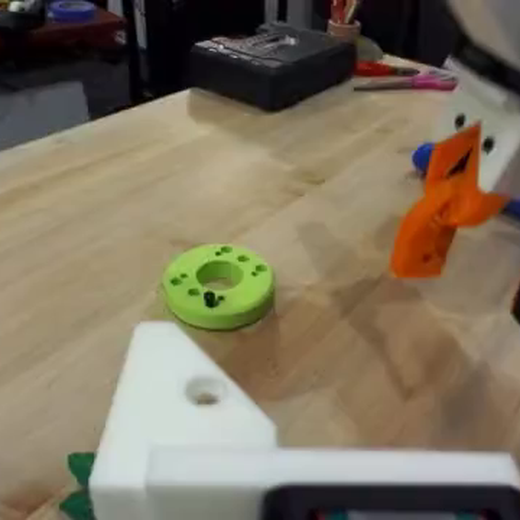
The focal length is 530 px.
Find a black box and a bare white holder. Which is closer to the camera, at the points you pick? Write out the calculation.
Black box: at (272, 65), depth ≈ 72.1 cm
Bare white holder: at (184, 412), depth ≈ 10.1 cm
Comparison: 10.1 < 72.1
Answer: bare white holder
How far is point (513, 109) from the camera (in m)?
0.321
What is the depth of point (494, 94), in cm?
32.7
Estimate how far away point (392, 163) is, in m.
0.641
